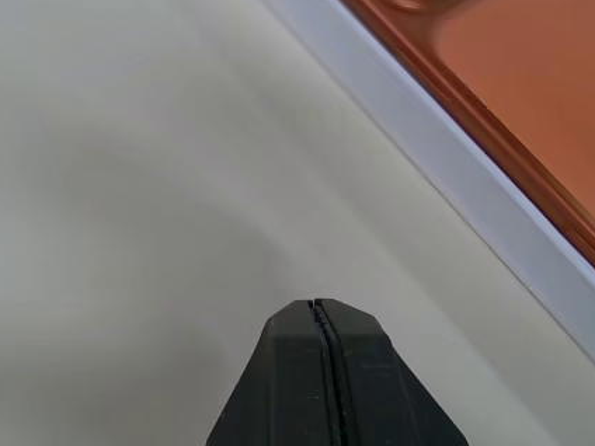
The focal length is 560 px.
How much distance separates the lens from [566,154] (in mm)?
116

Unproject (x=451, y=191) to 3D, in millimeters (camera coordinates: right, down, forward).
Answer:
(35, -7, 132)

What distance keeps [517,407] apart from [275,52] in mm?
101

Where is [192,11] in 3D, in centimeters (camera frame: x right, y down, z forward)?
(-2.7, -5.3, 14.3)

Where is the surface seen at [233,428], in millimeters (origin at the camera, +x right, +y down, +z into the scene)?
(-8, 25, 65)

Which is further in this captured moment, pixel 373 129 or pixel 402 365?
pixel 373 129

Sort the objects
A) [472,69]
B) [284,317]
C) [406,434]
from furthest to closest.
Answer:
[472,69] → [284,317] → [406,434]

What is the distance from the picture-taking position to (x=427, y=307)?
125 millimetres

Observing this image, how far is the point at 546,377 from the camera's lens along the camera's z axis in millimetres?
124

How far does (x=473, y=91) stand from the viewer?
0.389ft

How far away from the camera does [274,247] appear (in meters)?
0.123

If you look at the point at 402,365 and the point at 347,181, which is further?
the point at 347,181

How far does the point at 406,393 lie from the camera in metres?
0.067

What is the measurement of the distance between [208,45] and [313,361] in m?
0.096

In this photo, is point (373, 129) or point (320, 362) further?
point (373, 129)

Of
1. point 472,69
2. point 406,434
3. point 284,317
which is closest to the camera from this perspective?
point 406,434

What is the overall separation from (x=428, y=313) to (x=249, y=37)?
0.265 feet

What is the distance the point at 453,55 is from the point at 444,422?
83 mm

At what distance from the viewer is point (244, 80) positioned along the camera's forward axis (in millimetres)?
138

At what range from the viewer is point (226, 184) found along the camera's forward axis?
0.416 feet

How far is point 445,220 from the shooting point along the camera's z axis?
133 millimetres

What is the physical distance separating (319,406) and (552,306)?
0.083 metres

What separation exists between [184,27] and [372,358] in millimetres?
103
